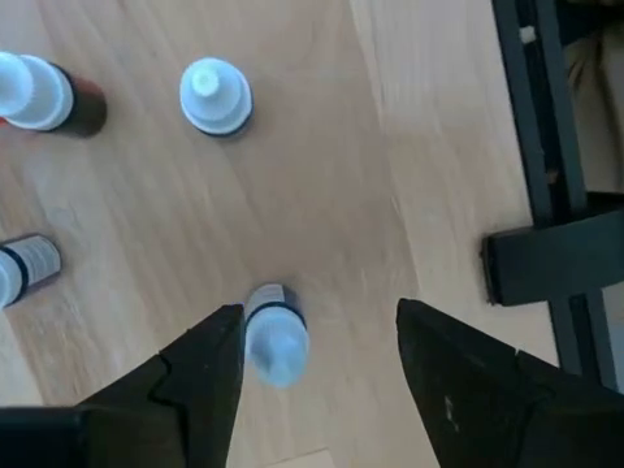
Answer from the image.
[request] What depth would a depth sensor at the camera report for the spot at 170,91, in centimeters? A rough figure will do.
[reply] 13cm.
[request] What is the Euclidean distance between the spot at 290,129 and the spot at 402,69, in centimeters? A rough figure will do.
[reply] 4cm.
[request] So is the spot at 402,69 further from the camera than 30cm, would you say? Answer yes or no.
[reply] No.
[request] How far into the scene is the spot at 427,278, counting from the camera, in centimeters? A rough figure will do.
[reply] 15cm.
[request] Order the spot at 510,173 and the spot at 89,76 by distance to the camera: which is closest?
[reply] The spot at 89,76.
[request] Give me the depth of the spot at 567,204. (Unit: centimeters) A rough figure will do.
[reply] 15cm.
[request] Is the spot at 290,129 less than 20cm out from the lens? Answer yes or no.
[reply] Yes.
